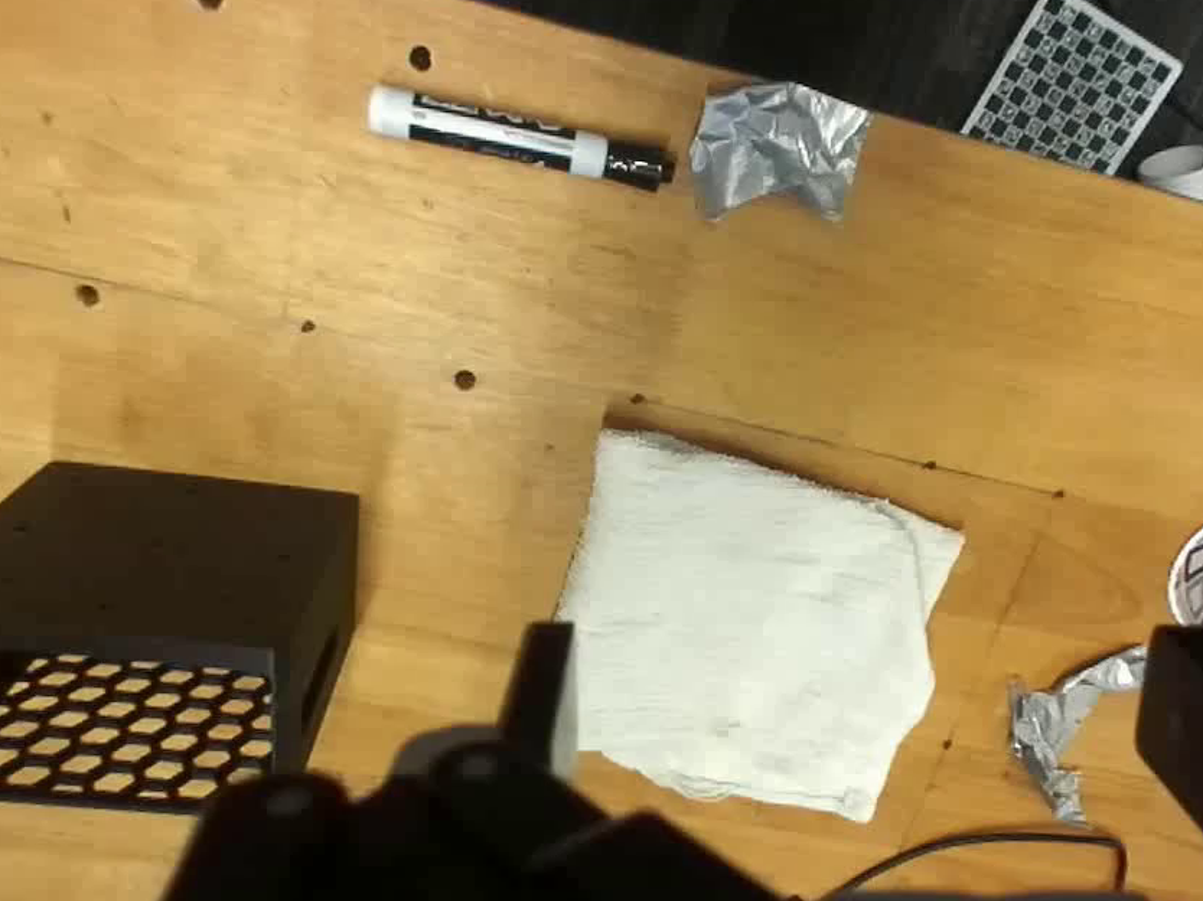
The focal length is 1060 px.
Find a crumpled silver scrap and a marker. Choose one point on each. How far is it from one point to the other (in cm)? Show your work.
Crumpled silver scrap: pixel (779, 146), depth ~ 43.1 cm
Marker: pixel (515, 139), depth ~ 41.4 cm
Gap in the image plane ~ 10.5 cm
Depth gap = 43.1 - 41.4 = 1.7 cm
Total distance = sqrt(gap in the image plane**2 + depth gap**2) = sqrt(10.5**2 + 1.7**2) = 10.6 cm
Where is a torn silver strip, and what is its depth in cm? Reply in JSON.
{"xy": [1047, 720], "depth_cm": 56.3}
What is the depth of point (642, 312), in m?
0.463
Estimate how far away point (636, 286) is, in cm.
45.8
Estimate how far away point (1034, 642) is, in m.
0.553
